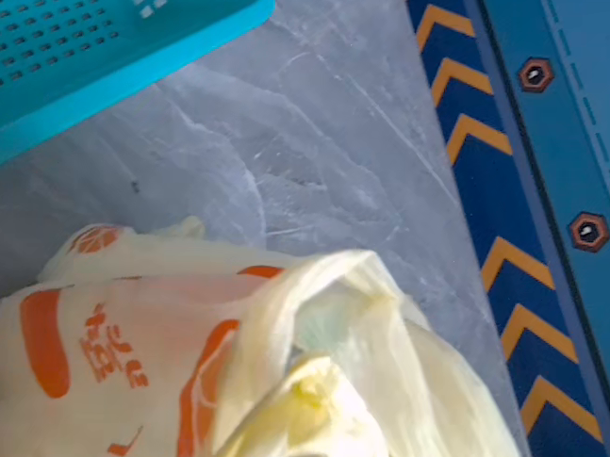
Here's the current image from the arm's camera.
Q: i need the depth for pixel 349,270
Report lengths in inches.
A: Somewhere near 6.1 inches.
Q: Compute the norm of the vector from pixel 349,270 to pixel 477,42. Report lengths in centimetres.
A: ~80.8 centimetres
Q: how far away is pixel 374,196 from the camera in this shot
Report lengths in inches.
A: Maybe 25.9 inches.
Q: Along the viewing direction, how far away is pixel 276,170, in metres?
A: Close to 0.545 metres.
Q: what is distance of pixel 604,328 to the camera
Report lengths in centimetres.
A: Roughly 79.5 centimetres from the viewpoint.
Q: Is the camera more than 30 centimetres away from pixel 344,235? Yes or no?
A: Yes
